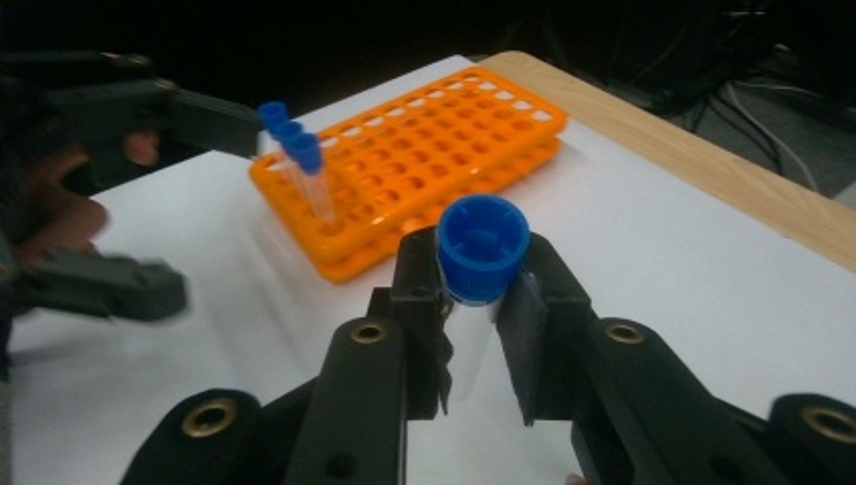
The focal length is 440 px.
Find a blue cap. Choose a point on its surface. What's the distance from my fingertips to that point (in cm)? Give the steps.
Where the fingertips would meet: at (461, 267), depth ≈ 11.2 cm
Blue cap: at (483, 241), depth ≈ 8.8 cm
Forward = object depth − fingertip depth = 8.8 − 11.2 = -2.4 cm
Right of the fingertips ≈ 0.2 cm
Down from the fingertips ≈ -0.7 cm
Total distance = √(forward² + right² + down²) = √((-2.4)² + 0.2² + (-0.7)²) = 2.5 cm
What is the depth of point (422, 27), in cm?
119.5
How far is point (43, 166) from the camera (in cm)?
18.0
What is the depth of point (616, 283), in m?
0.307
